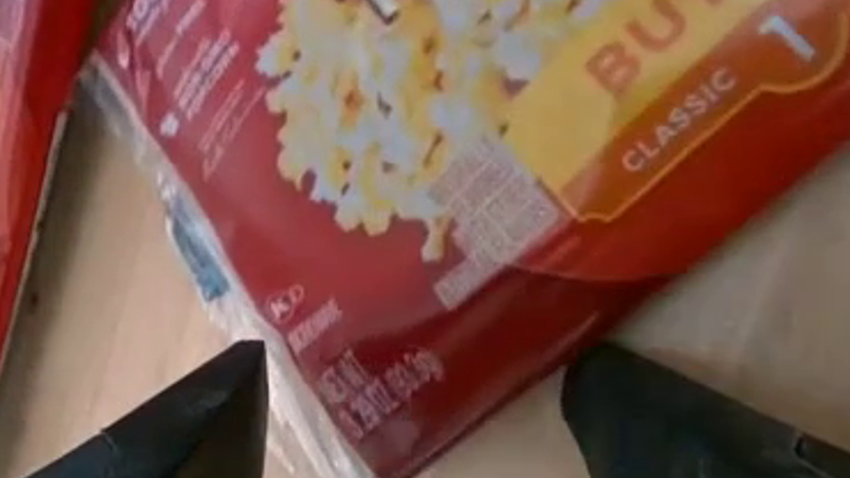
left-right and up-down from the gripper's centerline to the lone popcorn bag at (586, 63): 2cm right and 5cm up
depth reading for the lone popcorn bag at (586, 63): 9cm
